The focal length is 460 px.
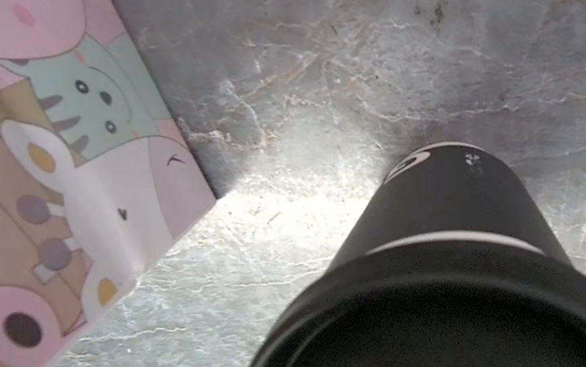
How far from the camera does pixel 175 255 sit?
23.1 cm

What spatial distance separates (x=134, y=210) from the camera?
0.567ft

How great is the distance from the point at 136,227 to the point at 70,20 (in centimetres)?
6.4

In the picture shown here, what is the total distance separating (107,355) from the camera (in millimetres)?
267

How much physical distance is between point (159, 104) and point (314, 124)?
0.188 feet

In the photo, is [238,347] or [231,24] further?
[238,347]

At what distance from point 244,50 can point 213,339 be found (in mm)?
133

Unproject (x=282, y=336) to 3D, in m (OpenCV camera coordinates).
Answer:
(-0.001, 0.025, 0.082)

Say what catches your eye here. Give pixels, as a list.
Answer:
- takeout coffee [452, 217]

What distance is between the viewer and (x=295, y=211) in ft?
0.669

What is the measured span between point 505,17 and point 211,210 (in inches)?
5.56

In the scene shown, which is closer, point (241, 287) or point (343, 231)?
point (343, 231)

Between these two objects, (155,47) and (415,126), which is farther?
(155,47)

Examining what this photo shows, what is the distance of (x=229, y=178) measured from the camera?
208mm

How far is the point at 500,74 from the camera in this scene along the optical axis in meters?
0.156

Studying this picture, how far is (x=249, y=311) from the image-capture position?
0.231 m

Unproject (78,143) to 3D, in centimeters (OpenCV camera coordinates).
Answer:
(-5.9, -1.0, 16.4)

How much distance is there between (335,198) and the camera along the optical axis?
0.643 ft
